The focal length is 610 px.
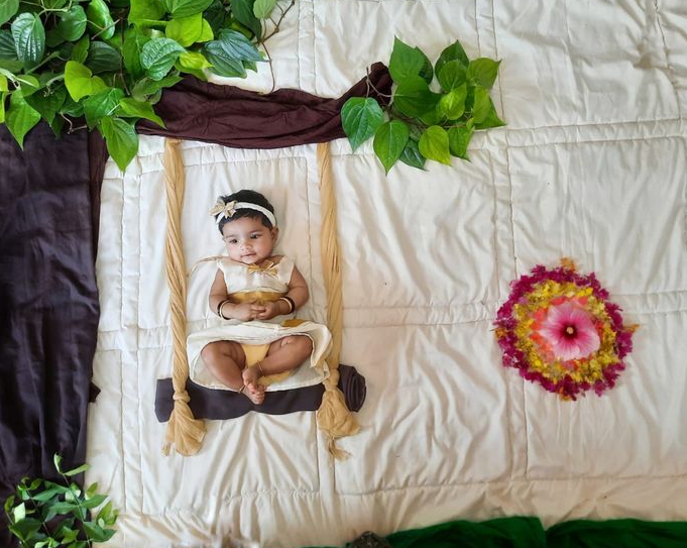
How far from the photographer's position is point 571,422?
123cm

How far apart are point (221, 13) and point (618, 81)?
876 mm

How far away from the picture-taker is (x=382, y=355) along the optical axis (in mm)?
1267

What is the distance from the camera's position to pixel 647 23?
1324mm

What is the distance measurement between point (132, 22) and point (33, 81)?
0.77ft

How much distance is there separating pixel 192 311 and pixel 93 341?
22 cm

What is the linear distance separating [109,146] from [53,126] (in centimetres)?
14

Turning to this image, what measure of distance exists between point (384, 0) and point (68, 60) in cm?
71

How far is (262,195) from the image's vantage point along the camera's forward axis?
1293 millimetres

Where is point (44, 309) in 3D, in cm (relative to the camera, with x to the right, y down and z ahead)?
(-65, 8, 133)

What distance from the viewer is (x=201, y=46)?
4.35 ft

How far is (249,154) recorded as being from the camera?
4.40ft

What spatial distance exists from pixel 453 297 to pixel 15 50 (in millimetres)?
1052

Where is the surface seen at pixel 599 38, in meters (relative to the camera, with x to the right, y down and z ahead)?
(0.56, -0.52, 1.32)

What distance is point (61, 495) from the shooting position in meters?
1.28

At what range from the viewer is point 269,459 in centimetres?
125

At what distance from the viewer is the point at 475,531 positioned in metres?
1.19

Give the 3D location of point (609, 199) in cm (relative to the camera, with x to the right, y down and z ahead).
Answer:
(57, -16, 128)
